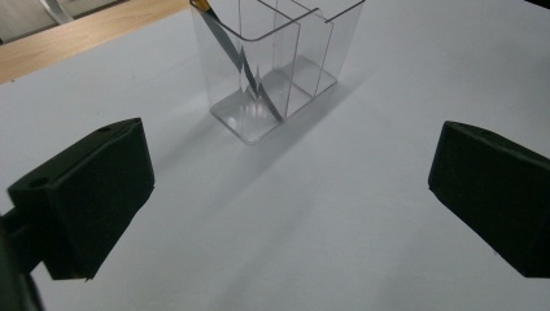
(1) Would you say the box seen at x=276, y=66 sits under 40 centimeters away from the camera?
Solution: Yes.
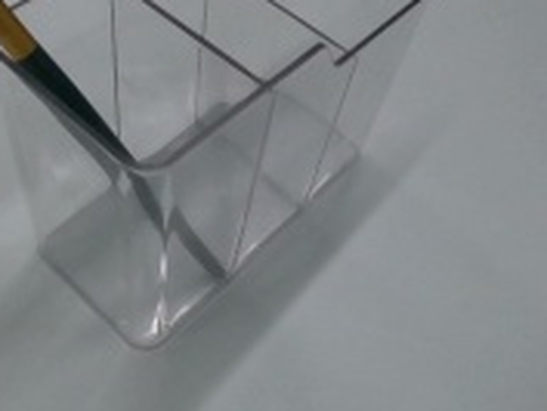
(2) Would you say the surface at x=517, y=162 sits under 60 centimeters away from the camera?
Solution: Yes.
